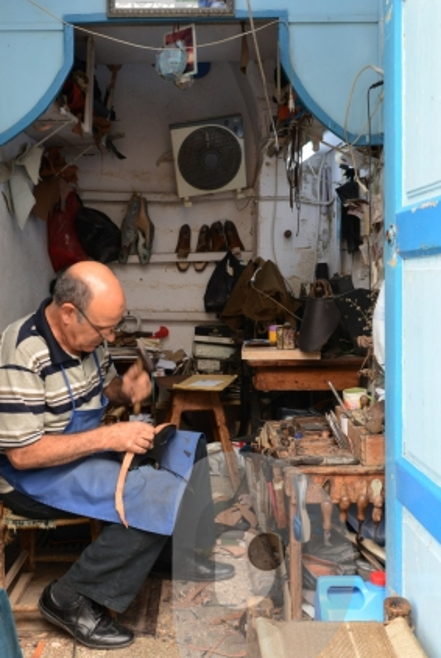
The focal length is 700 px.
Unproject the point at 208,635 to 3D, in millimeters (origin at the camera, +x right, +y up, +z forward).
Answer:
(-56, -1341, 3089)

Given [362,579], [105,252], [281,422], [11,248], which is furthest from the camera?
[105,252]

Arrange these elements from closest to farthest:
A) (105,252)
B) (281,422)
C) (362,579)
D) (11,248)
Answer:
1. (362,579)
2. (281,422)
3. (11,248)
4. (105,252)

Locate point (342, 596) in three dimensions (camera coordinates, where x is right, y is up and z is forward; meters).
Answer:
(0.44, -0.97, 2.59)

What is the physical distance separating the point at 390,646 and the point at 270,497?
1.50m

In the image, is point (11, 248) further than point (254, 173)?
No

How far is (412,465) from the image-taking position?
2085 millimetres

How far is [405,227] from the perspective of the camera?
2.06 meters

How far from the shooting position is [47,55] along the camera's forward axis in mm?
3447

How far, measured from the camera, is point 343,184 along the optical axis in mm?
5743

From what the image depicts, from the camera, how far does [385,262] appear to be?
2287 millimetres

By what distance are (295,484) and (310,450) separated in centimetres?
46

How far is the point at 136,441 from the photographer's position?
9.52 ft

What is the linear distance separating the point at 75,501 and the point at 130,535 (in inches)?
10.9

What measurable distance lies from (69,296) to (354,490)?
1.45 meters

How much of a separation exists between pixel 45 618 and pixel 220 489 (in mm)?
1903

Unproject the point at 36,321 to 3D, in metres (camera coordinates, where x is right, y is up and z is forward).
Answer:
(-0.78, 0.03, 2.92)

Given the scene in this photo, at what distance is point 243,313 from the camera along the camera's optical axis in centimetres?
589

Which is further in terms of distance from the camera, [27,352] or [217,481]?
[217,481]

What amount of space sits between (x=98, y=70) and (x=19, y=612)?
15.9 feet

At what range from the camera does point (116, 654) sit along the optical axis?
2.95 metres

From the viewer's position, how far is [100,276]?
2813 millimetres
